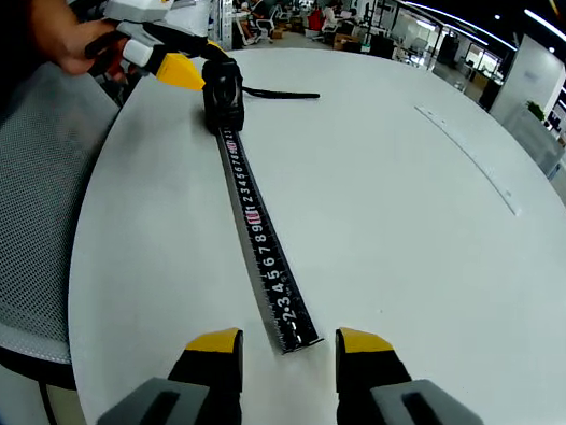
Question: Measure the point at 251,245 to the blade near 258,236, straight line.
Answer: Roughly 0.9 cm in a straight line.

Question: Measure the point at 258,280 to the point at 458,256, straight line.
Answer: Roughly 19.3 cm in a straight line.

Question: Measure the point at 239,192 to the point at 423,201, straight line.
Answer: Roughly 19.0 cm in a straight line.

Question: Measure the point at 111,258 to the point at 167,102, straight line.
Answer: Roughly 28.8 cm in a straight line.

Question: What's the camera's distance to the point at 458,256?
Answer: Close to 17.4 cm.

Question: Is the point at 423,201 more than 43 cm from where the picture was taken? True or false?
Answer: false

